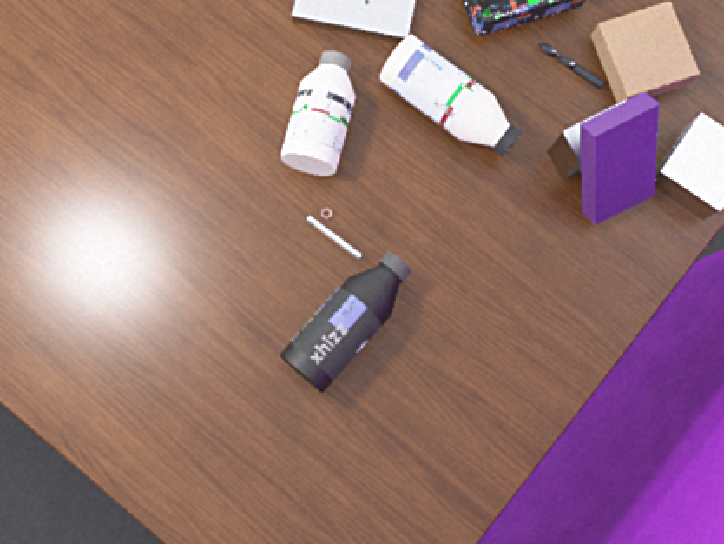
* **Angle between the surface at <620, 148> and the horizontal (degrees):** 56
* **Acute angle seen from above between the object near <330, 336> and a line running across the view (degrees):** 49
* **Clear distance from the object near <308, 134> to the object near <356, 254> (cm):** 4.3
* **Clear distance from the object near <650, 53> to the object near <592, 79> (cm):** 0.6
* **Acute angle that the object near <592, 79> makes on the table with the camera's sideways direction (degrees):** 35
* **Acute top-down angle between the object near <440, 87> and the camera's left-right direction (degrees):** 38
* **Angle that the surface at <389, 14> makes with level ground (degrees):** 0
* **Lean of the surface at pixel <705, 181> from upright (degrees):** 90
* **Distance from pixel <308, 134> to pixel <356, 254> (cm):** 12.5
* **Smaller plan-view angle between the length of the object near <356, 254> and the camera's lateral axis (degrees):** 37
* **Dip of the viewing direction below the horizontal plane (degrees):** 78
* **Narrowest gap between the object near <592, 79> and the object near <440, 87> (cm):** 8.4
